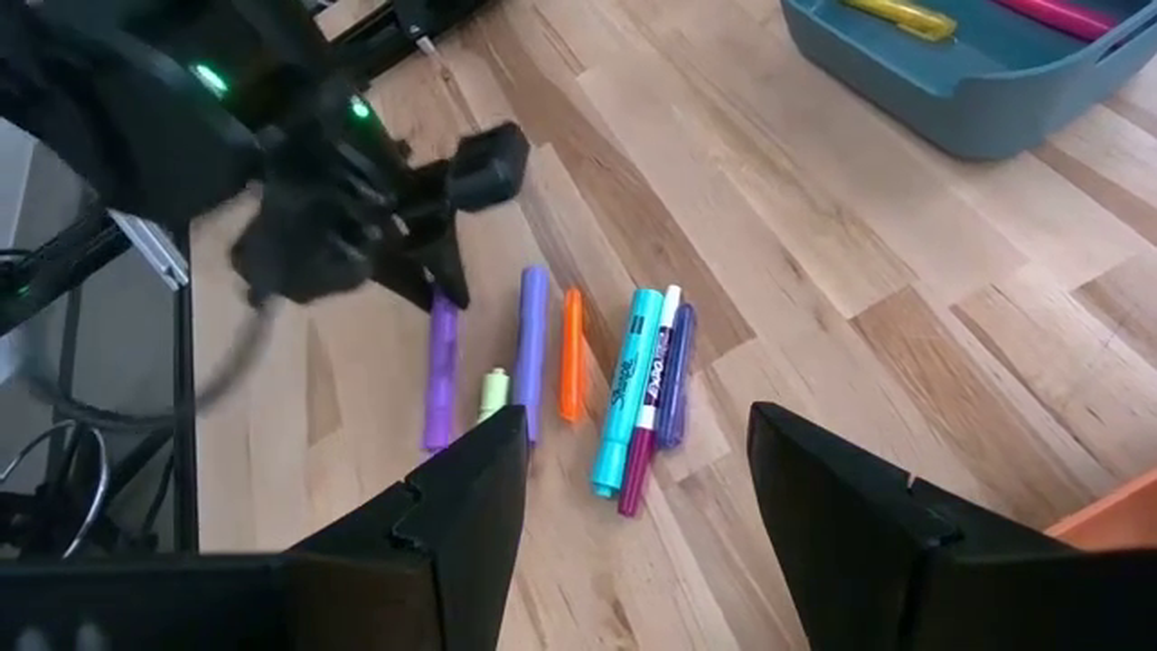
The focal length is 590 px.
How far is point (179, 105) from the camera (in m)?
0.193
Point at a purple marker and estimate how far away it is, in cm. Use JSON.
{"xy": [536, 279], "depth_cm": 38.9}
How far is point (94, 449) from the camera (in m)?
1.683
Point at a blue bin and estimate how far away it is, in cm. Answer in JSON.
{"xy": [986, 89], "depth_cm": 26.8}
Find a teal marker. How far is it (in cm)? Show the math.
Location: (637, 351)
Edge pixels: (601, 496), (652, 289)
Size in the image = sqrt((652 - 601)^2 + (496 - 289)^2) = 213 px
True size ≈ 12.2 cm
Depth = focal length * true size / size in the image = 590 * 12.2 / 213 = 33.8 cm
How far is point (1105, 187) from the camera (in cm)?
29.7
